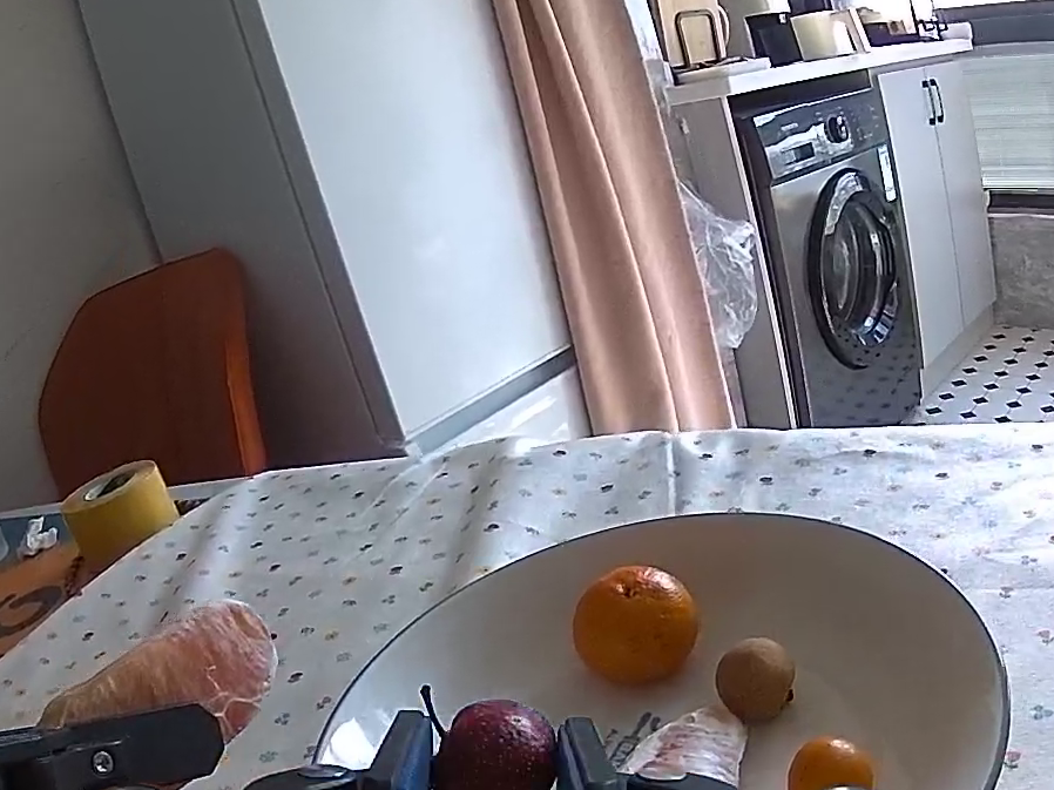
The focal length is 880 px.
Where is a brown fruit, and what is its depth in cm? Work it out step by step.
Pixel: (757, 673)
Edges: (727, 707), (784, 650)
Apparent size = √((784 − 727)² + (707 − 650)²) = 81 px
Physical size ≈ 2.5 cm
Distance = focal length × physical size / apparent size = 880 × 2.5 / 81 = 27.2 cm
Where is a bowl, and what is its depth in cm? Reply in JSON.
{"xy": [900, 668], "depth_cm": 24.2}
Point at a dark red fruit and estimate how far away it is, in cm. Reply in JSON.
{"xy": [497, 757], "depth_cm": 12.7}
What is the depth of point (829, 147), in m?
1.577
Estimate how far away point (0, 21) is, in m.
1.063
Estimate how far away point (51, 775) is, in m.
0.132
